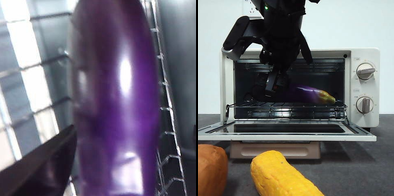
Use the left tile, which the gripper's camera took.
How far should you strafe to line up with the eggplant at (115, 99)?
Left: 9 mm
